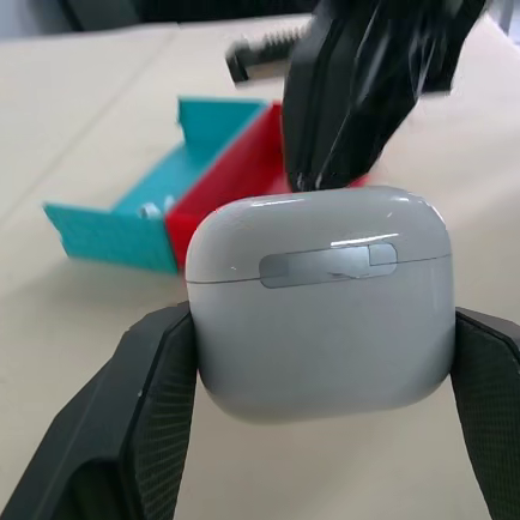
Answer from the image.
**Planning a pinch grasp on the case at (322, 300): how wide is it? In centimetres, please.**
About 5 cm.

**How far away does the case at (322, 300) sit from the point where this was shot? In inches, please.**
About 4 in.

